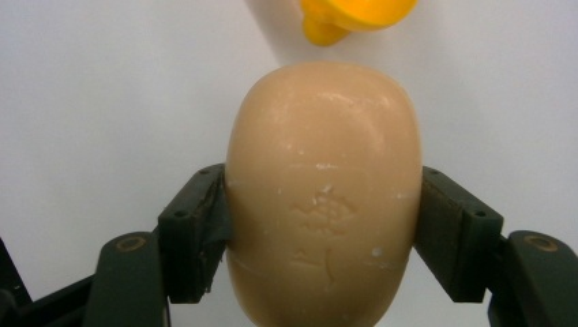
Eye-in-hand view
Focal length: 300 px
What depth does the camera see the orange bowl at (x=355, y=17) at?
14.2 cm

What distance is the tan soap at (x=325, y=198) from the camera at?
7.7 cm

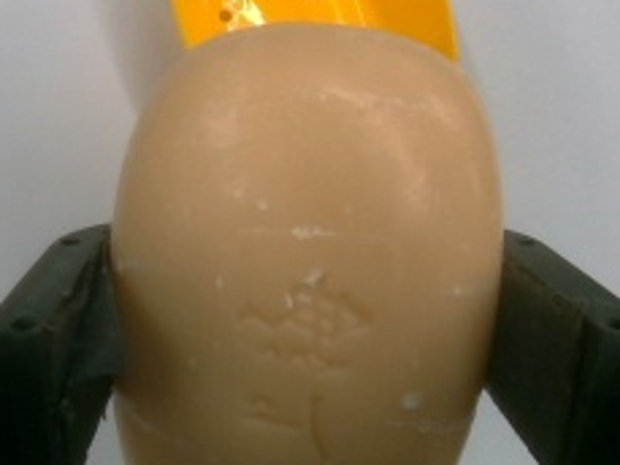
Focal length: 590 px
What depth does the camera see the spot at pixel (x=561, y=409) at?
7.8 cm

What distance is the spot at pixel (x=534, y=258) from the camera at?
9.1 cm

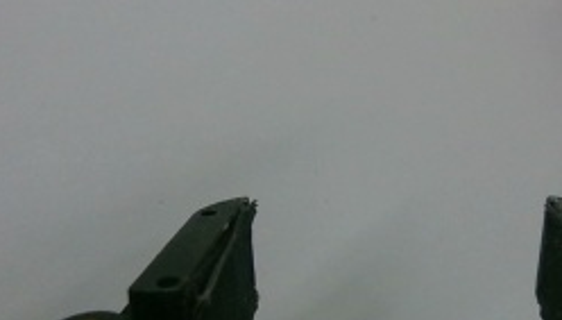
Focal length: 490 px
What depth does the camera see the spot at pixel (x=445, y=300) at?
16.9 cm

What distance is the spot at pixel (x=5, y=148) from the camera at?
20.1 cm

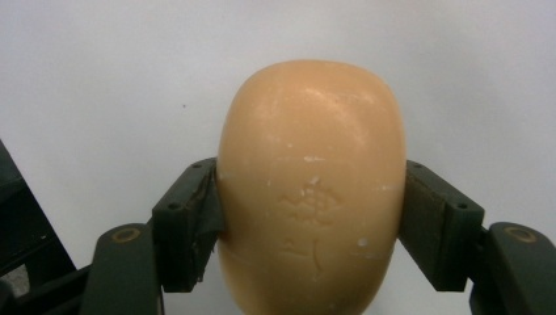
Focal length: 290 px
What depth does the camera see the egg at (x=310, y=183) at?
7.6 cm

What distance is the spot at pixel (x=215, y=92) from the camera at?
14.8 cm

